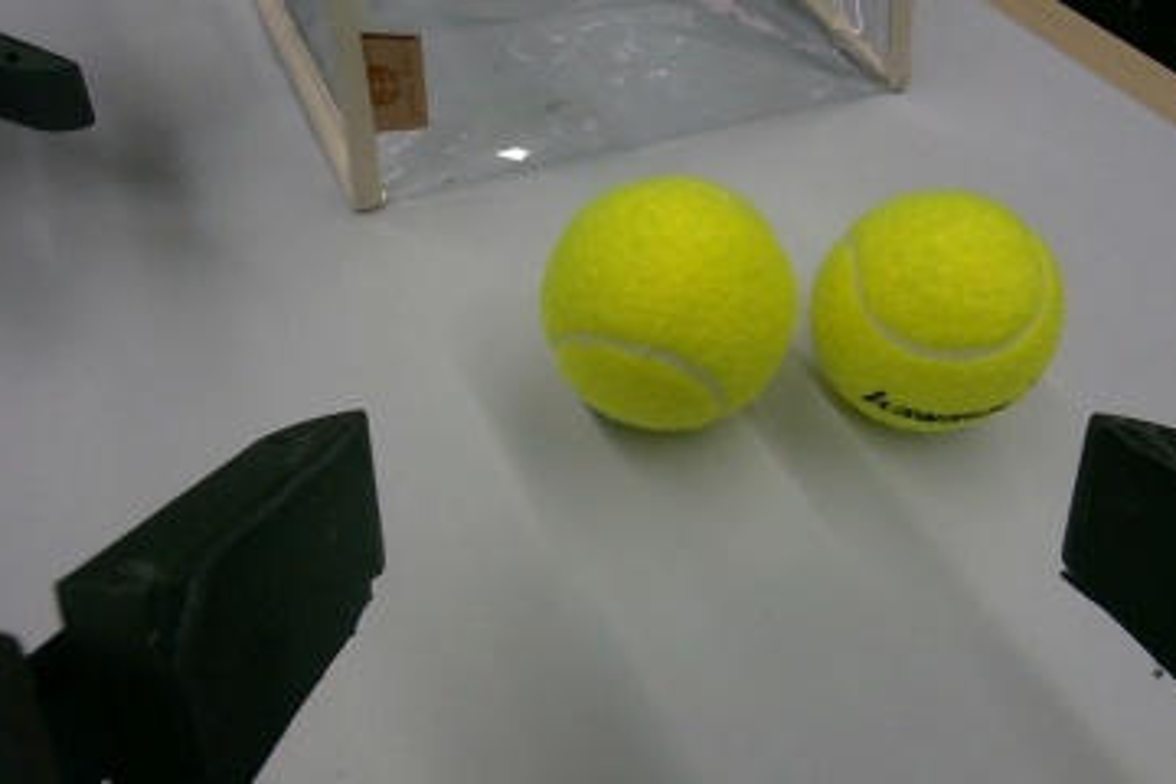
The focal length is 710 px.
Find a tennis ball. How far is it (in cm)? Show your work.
Position in the image: (671, 285)
Edge pixels: (553, 346), (786, 259)
Apparent span = sqrt((786 - 553)^2 + (346 - 259)^2) = 249 px
Actual span ≈ 6.1 cm
Distance = focal length * actual span / apparent span = 710 * 6.1 / 249 = 17.4 cm
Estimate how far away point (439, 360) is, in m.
0.213
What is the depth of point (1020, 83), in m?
0.347
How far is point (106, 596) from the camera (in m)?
0.052
